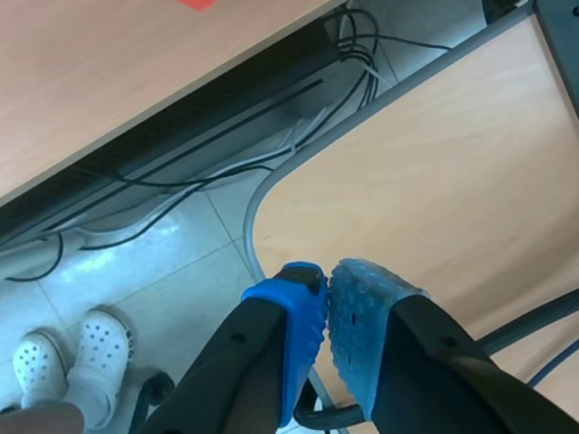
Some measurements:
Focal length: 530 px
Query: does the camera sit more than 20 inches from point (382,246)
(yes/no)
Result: No
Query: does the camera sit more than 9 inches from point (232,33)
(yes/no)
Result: Yes
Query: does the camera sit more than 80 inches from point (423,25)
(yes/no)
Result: No
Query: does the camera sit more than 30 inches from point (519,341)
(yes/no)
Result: No
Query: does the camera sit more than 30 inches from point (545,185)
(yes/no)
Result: No
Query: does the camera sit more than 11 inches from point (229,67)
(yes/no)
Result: Yes
